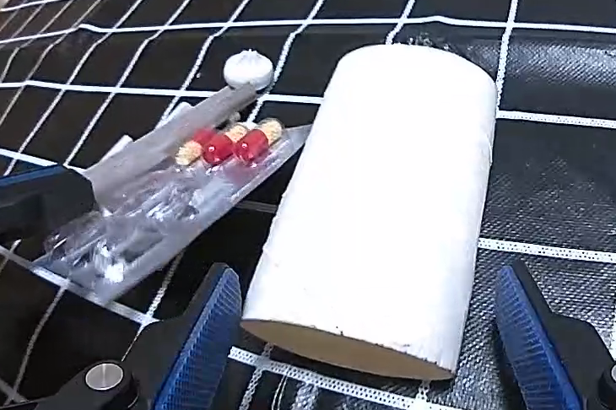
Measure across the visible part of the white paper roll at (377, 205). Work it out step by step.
Actual span ≈ 5.4 cm
Opposite edges: (287, 186), (479, 227)
Apparent span = √((479 − 287)² + (227 − 186)²) = 196 px
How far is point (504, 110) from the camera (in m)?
0.181
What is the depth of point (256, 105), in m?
0.213
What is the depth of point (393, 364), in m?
0.117
